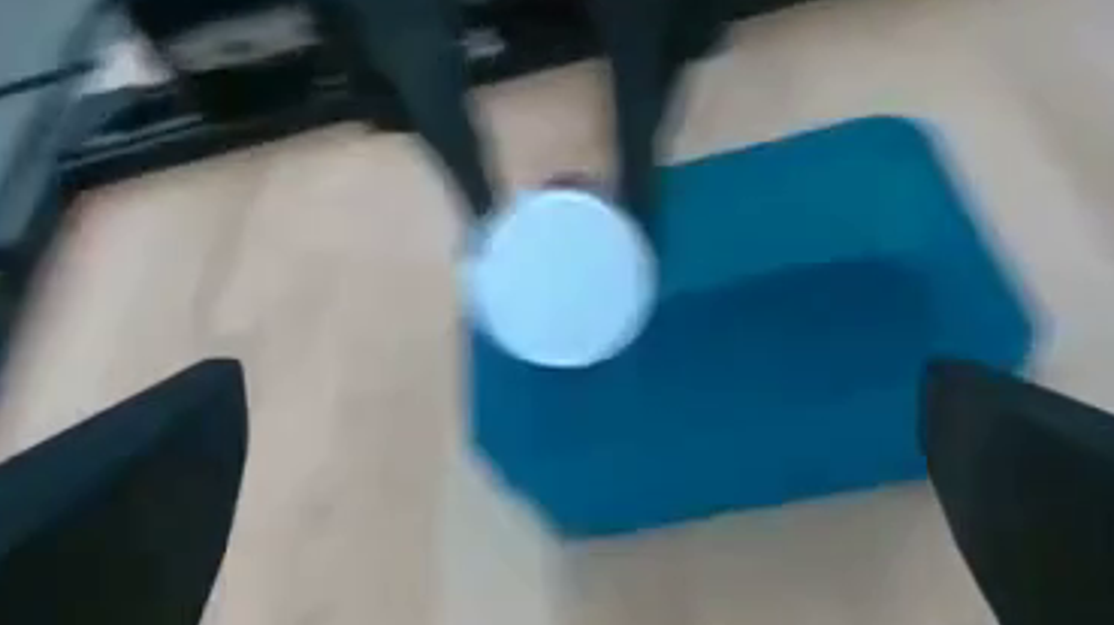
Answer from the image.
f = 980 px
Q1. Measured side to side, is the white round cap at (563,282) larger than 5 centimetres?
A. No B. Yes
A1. A

